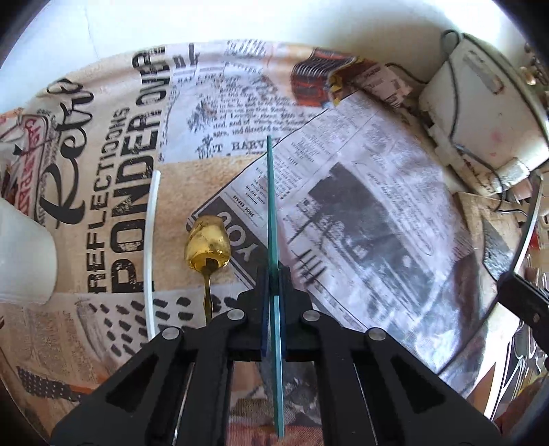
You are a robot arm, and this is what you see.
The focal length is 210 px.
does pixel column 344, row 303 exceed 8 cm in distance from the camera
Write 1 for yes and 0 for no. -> 1
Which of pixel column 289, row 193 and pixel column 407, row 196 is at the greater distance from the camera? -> pixel column 407, row 196
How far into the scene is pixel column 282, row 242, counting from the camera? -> 16.1 cm
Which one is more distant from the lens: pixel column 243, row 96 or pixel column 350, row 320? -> pixel column 243, row 96
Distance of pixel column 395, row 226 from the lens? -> 18.6 cm
